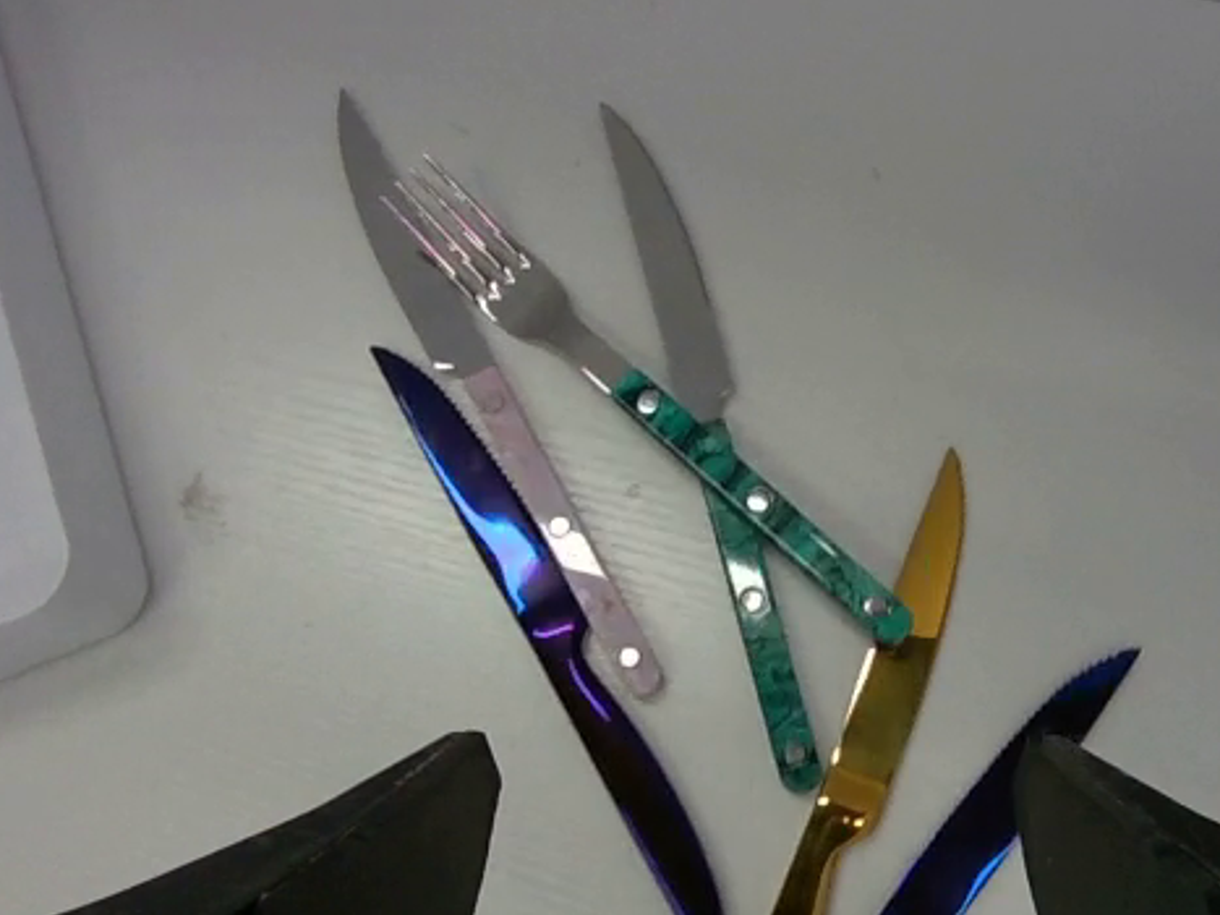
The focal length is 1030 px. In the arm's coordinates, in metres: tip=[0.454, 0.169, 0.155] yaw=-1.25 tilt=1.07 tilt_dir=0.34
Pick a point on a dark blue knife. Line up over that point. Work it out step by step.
Dark blue knife: pixel (957, 892)
Going straight down, the gripper lands at: (778, 796)
Offset right in the image ≈ 0.049 m
Offset up in the image ≈ -0.027 m
Image right, in the arm's axes = (cos(yaw), sin(yaw)) = (cos(-1.25), sin(-1.25)) = (0.315, -0.949)
Image up, in the arm's axes = (-sin(yaw), cos(yaw)) = (0.949, 0.315)
Move = offset right × image right + offset up × image up = 0.049 × (0.315, -0.949) + (-0.027) × (0.949, 0.315) = (-0.010, -0.055) m
Target = tip + move = (0.454, 0.169) + (-0.010, -0.055) = (0.444, 0.114) m
Length of the move = √((-0.010)² + (-0.055)²) = 0.056 m
Lined up before the move (within 0.02 m)? 0.056 ≥ 0.02, so no
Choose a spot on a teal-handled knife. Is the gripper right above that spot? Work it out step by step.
Teal-handled knife: pixel (764, 641)
Going straight down, the gripper lands at: (778, 796)
Offset right in the image ≈ -0.004 m
Offset up in the image ≈ 0.044 m
Image right, in the arm's axes = (cos(yaw), sin(yaw)) = (cos(-1.25), sin(-1.25)) = (0.315, -0.949)
Image up, in the arm's axes = (-sin(yaw), cos(yaw)) = (0.949, 0.315)
Move = offset right × image right + offset up × image up = -0.004 × (0.315, -0.949) + 0.044 × (0.949, 0.315) = (0.040, 0.018) m
Target = tip + move = (0.454, 0.169) + (0.040, 0.018) = (0.494, 0.187) m
Length of the move = √(0.040² + 0.018²) = 0.044 m
Lined up (within 0.02 m)? 0.044 ≥ 0.02, so no
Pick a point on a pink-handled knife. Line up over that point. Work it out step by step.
Pink-handled knife: pixel (518, 456)
Going straight down, the gripper lands at: (778, 796)
Offset right in the image ≈ -0.079 m
Offset up in the image ≈ 0.103 m
Image right, in the arm's axes = (cos(yaw), sin(yaw)) = (cos(-1.25), sin(-1.25)) = (0.315, -0.949)
Image up, in the arm's axes = (-sin(yaw), cos(yaw)) = (0.949, 0.315)
Move = offset right × image right + offset up × image up = -0.079 × (0.315, -0.949) + 0.103 × (0.949, 0.315) = (0.073, 0.107) m
Target = tip + move = (0.454, 0.169) + (0.073, 0.107) = (0.527, 0.276) m
Length of the move = √(0.073² + 0.107²) = 0.130 m
Lined up before the move (within 0.02 m)? 0.130 ≥ 0.02, so no
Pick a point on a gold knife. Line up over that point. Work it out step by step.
Gold knife: pixel (842, 822)
Going straight down, the gripper lands at: (778, 796)
Offset right in the image ≈ 0.017 m
Offset up in the image ≈ -0.008 m
Image right, in the arm's axes = (cos(yaw), sin(yaw)) = (cos(-1.25), sin(-1.25)) = (0.315, -0.949)
Image up, in the arm's axes = (-sin(yaw), cos(yaw)) = (0.949, 0.315)
Move = offset right × image right + offset up × image up = 0.017 × (0.315, -0.949) + (-0.008) × (0.949, 0.315) = (-0.002, -0.019) m
Target = tip + move = (0.454, 0.169) + (-0.002, -0.019) = (0.452, 0.150) m
Length of the move = √((-0.002)² + (-0.019)²) = 0.019 m
Lined up before the move (within 0.02 m)? 0.019 < 0.02, so yes
